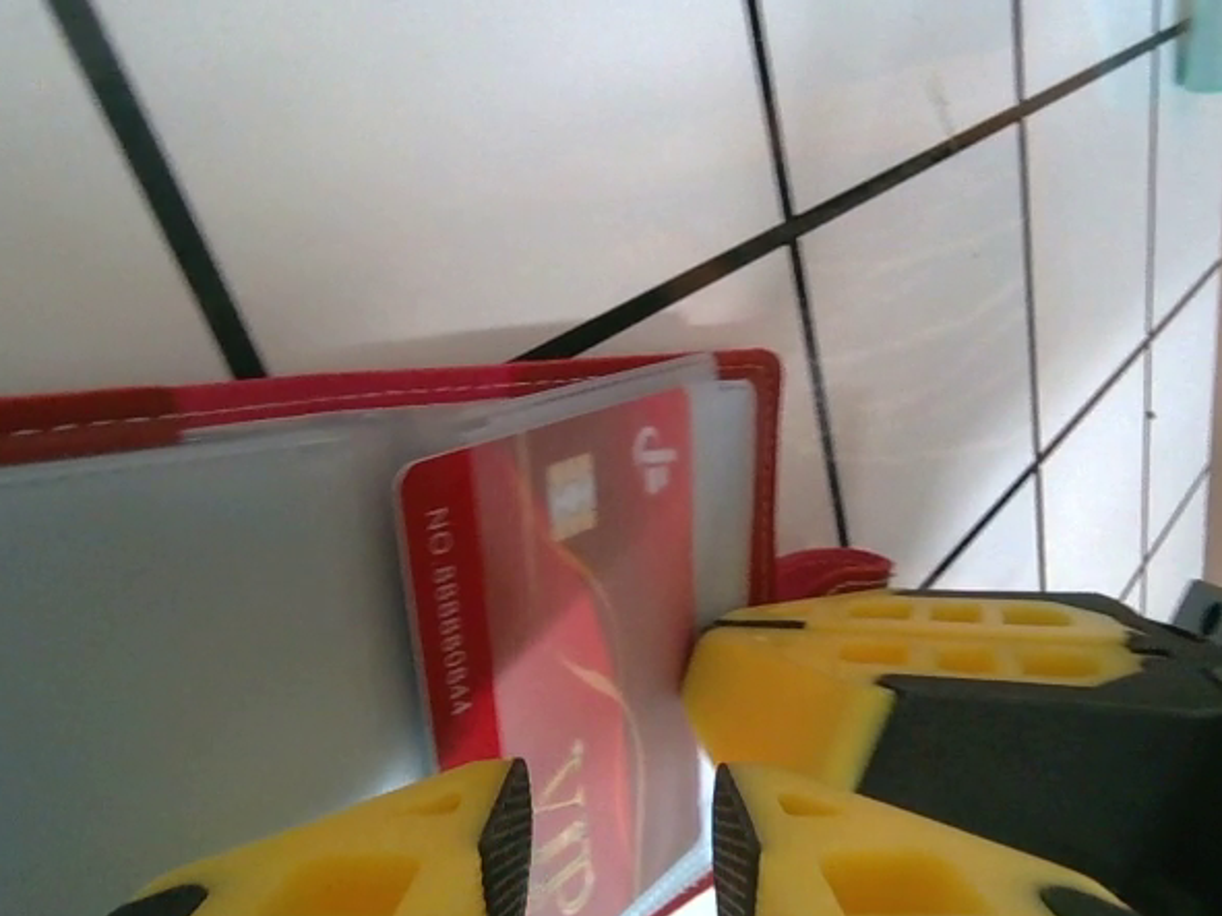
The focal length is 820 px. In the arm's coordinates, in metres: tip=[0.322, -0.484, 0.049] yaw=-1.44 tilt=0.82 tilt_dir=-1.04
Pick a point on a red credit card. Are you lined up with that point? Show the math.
Red credit card: at (546, 536)
Going straight down, the gripper lands at: (506, 736)
Offset right in the image ≈ 0.006 m
Offset up in the image ≈ 0.026 m
Image right, in the arm's axes = (cos(yaw), sin(yaw)) = (cos(-1.44), sin(-1.44)) = (0.130, -0.991)
Image up, in the arm's axes = (-sin(yaw), cos(yaw)) = (0.991, 0.130)
Move = offset right × image right + offset up × image up = 0.006 × (0.130, -0.991) + 0.026 × (0.991, 0.130) = (0.027, -0.003) m
New position = tip + move = (0.322, -0.484) + (0.027, -0.003) = (0.349, -0.487) m
Distance to move = √(0.027² + (-0.003)²) = 0.027 m
Lined up (within 0.02 m)? 0.027 ≥ 0.02, so no
